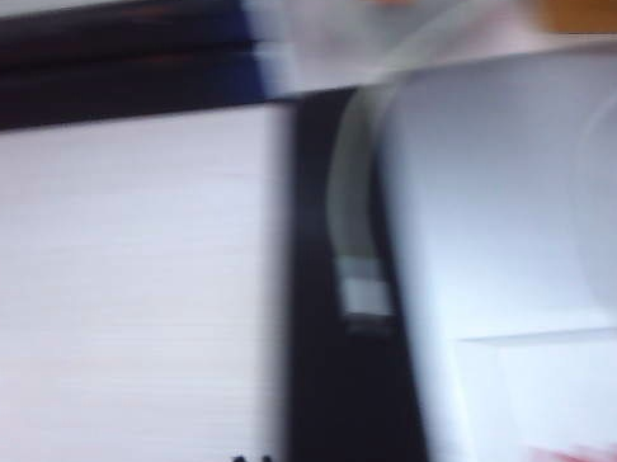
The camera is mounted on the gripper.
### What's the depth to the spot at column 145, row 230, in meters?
From the lens, the spot at column 145, row 230 is about 0.270 meters away.

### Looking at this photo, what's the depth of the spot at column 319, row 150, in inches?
Along the camera's viewing axis, the spot at column 319, row 150 is 11.0 inches out.

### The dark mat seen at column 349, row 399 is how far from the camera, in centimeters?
The distance between the lens and the dark mat seen at column 349, row 399 is 20.0 centimeters.

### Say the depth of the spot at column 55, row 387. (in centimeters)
The distance between the lens and the spot at column 55, row 387 is 22.7 centimeters.

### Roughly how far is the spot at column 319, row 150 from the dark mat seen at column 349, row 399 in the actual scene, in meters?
The straight-line distance between the spot at column 319, row 150 and the dark mat seen at column 349, row 399 is 0.126 meters.

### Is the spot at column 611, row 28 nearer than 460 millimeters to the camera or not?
yep

